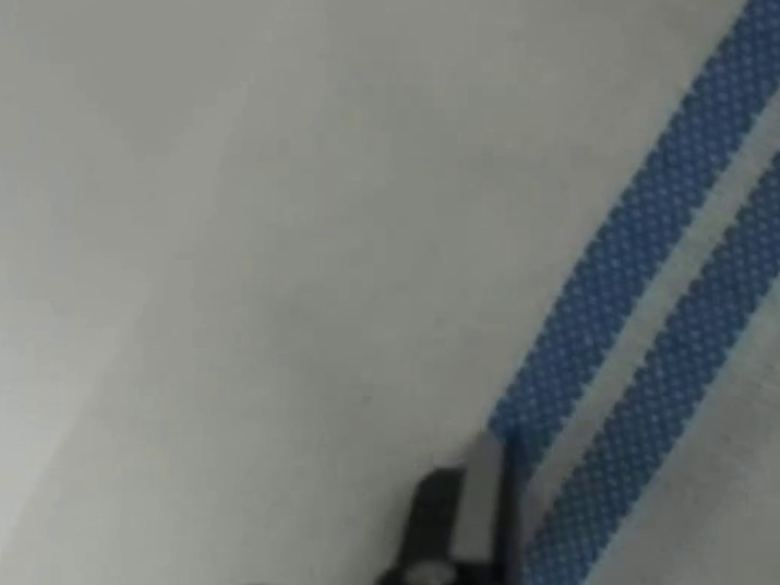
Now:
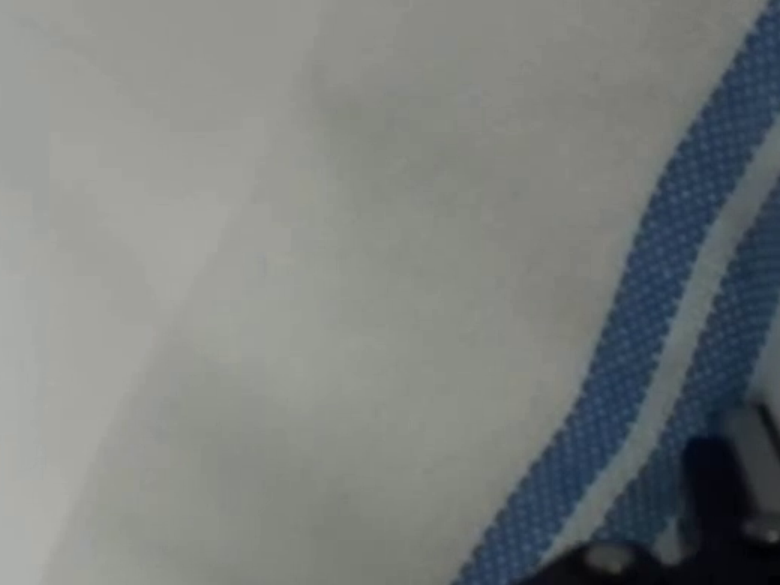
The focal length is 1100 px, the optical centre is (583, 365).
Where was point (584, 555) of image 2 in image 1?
on the gripper
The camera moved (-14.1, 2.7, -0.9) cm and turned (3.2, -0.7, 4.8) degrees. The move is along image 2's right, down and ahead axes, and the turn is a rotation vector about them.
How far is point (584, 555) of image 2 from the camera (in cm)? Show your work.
Match in image 1: it moves with the camera, so can't triangulate
Depth ≈ 12.0 cm
